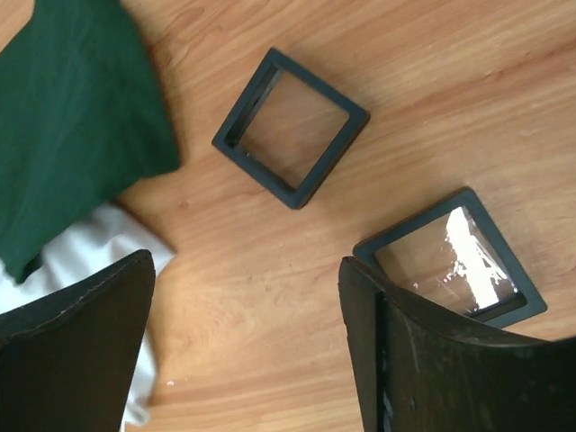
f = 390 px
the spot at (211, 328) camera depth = 0.277 m
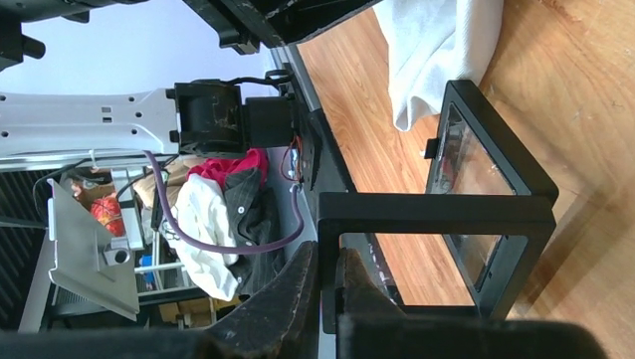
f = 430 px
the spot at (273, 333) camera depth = 0.072 m
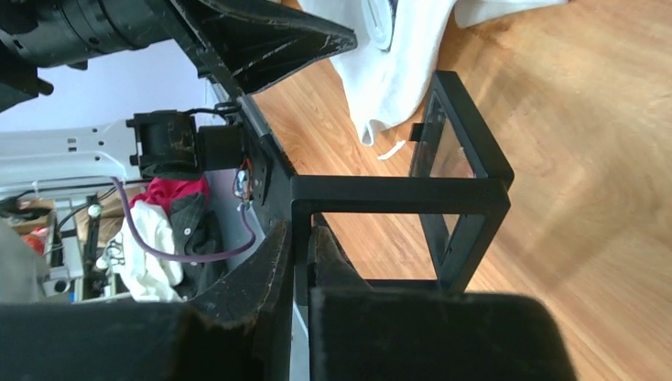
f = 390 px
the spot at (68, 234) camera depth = 0.813 m
